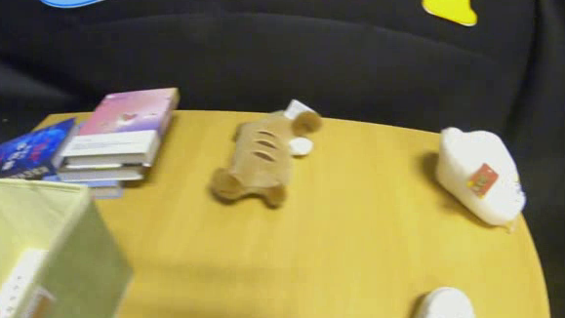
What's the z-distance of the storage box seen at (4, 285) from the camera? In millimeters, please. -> about 293 millimeters
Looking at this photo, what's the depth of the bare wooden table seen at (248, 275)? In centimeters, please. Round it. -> about 38 centimeters
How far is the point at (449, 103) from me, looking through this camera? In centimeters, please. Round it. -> about 79 centimeters
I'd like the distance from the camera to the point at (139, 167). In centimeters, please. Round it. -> about 47 centimeters
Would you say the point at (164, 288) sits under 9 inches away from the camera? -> no
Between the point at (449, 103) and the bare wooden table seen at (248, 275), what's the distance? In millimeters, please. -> about 745 millimeters
